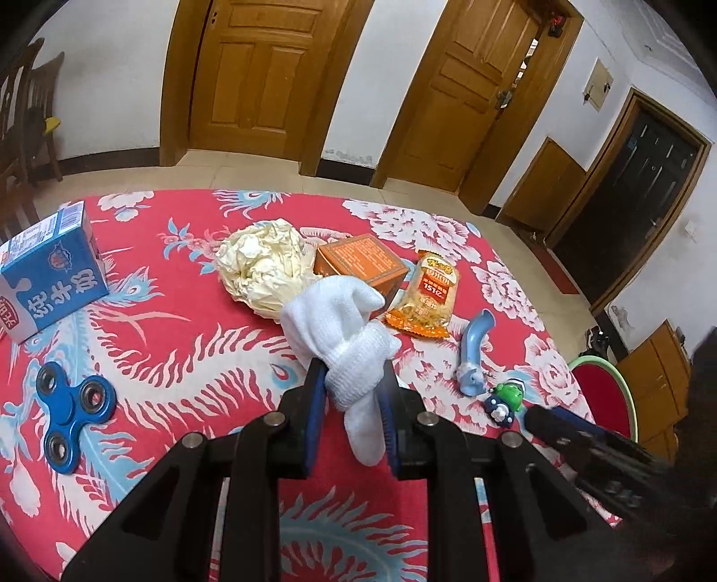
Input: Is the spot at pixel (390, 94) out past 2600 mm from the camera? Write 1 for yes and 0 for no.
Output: 0
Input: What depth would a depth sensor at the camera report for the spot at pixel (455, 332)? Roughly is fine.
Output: around 222 mm
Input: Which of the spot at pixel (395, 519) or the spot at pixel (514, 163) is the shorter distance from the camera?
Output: the spot at pixel (395, 519)
